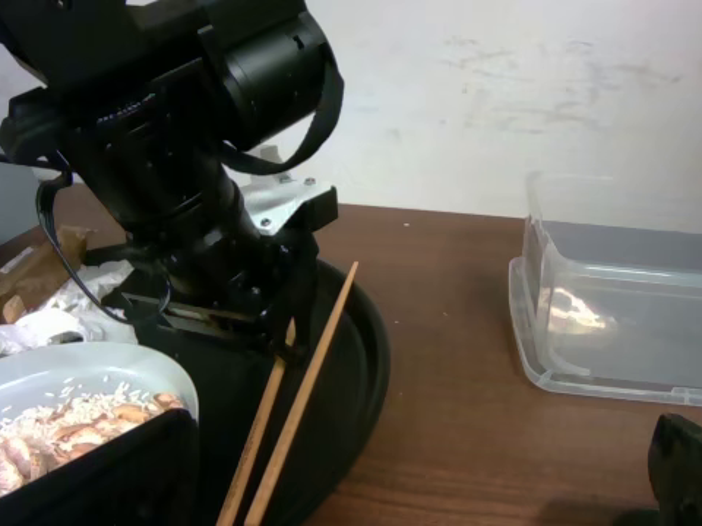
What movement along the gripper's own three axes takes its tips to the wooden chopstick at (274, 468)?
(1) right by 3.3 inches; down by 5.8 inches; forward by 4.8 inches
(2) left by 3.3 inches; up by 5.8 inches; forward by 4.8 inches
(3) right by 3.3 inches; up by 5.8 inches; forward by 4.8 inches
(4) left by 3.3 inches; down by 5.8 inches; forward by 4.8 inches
4
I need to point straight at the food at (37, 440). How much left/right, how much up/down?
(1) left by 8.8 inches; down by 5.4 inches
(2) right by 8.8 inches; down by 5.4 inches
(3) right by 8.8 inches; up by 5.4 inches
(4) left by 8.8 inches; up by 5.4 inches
1
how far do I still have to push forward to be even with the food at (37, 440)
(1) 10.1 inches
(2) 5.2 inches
2
